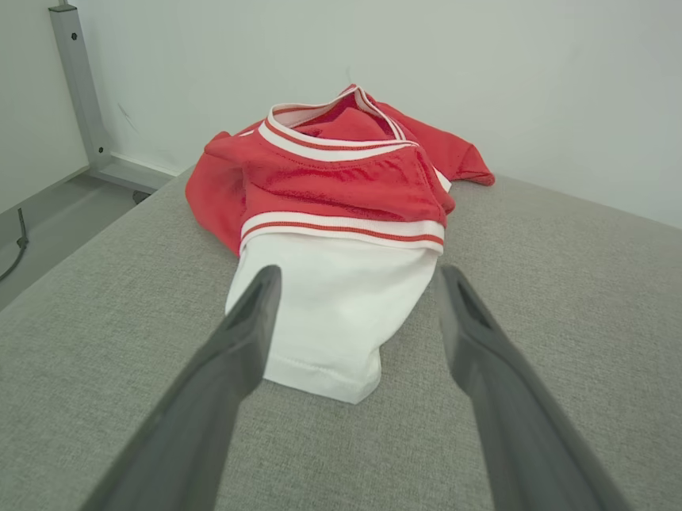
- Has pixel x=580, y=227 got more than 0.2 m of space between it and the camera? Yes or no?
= Yes
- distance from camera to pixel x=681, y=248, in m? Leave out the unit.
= 0.375
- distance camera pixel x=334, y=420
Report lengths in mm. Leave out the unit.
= 212
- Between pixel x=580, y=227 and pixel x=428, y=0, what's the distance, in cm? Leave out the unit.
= 38.0
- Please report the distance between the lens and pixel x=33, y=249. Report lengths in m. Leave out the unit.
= 0.784
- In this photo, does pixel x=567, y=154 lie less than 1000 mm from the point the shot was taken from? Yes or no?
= Yes
